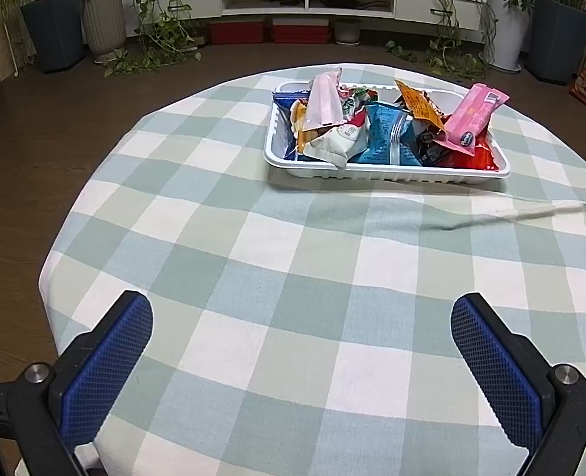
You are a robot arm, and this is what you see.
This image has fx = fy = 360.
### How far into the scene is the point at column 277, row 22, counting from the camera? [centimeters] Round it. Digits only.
182

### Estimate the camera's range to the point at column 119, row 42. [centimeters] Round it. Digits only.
183

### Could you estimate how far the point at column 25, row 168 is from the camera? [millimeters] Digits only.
1197

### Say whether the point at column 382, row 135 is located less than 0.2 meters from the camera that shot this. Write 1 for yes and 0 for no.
0

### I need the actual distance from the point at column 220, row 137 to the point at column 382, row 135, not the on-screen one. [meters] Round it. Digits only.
0.20

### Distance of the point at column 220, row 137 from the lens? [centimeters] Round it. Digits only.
43

